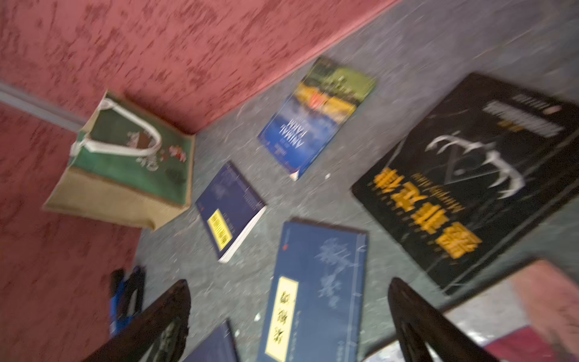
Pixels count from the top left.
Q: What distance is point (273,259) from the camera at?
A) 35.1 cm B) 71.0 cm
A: A)
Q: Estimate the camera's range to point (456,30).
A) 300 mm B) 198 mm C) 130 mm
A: A)
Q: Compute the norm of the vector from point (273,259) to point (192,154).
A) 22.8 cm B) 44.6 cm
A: B)
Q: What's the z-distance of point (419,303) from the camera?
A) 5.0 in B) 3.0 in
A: B)
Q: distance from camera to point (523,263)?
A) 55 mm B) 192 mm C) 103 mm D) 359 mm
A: B)
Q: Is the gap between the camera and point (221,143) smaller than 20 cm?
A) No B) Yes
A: A)
